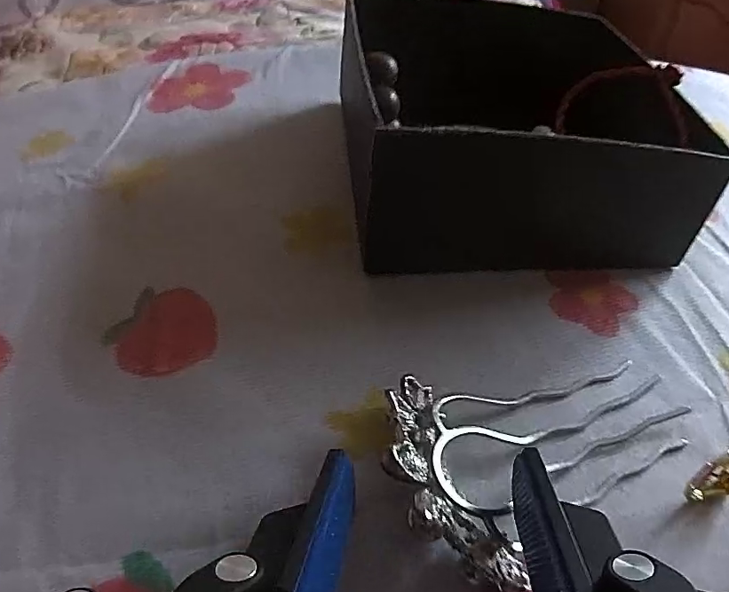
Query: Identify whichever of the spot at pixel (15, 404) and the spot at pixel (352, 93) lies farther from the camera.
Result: The spot at pixel (352, 93)
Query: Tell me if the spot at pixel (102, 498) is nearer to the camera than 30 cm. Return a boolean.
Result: True
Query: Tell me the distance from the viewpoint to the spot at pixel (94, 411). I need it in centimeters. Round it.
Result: 14 cm
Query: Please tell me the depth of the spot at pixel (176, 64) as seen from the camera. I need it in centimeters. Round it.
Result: 29 cm
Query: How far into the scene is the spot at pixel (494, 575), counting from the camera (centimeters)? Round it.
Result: 11 cm
